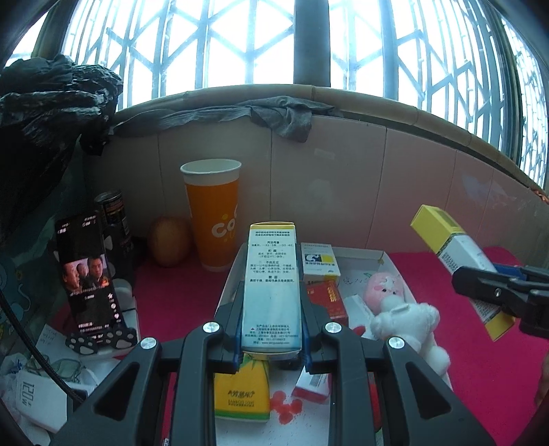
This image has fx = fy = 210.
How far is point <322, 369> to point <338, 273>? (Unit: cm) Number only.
20.6
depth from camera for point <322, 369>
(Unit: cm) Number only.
6.6
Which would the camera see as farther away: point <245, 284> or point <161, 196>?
point <161, 196>
